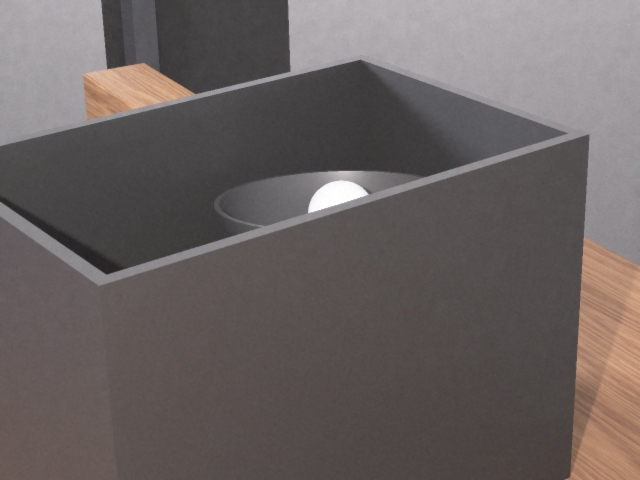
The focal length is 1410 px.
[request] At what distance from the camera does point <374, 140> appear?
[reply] 0.917 m
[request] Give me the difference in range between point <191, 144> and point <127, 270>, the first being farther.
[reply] 0.227 m
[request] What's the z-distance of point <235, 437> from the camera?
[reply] 0.683 m
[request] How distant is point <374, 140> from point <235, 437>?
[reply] 0.294 m
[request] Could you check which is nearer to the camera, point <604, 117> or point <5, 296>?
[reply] point <5, 296>
